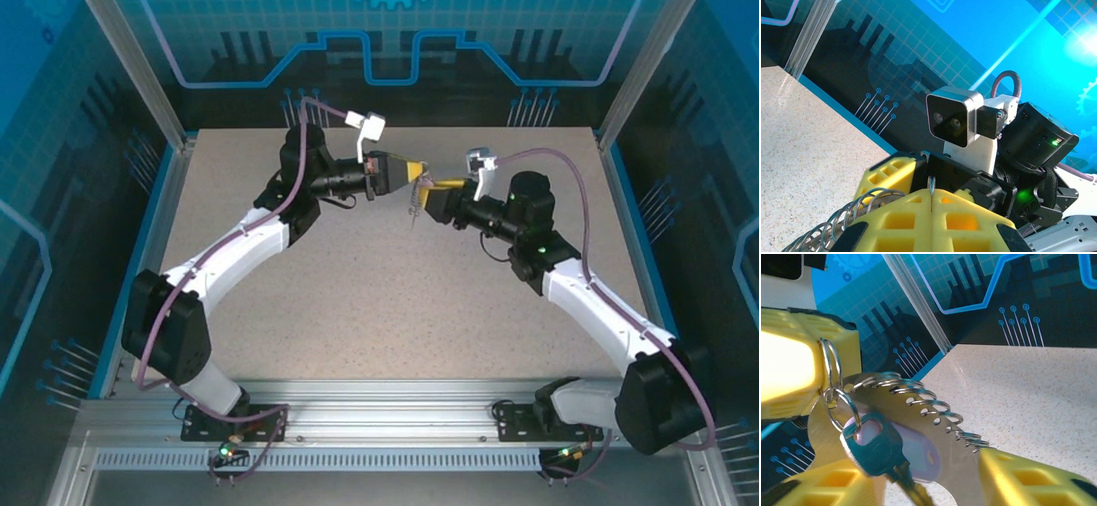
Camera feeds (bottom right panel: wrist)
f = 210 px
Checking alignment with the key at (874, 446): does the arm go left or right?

left

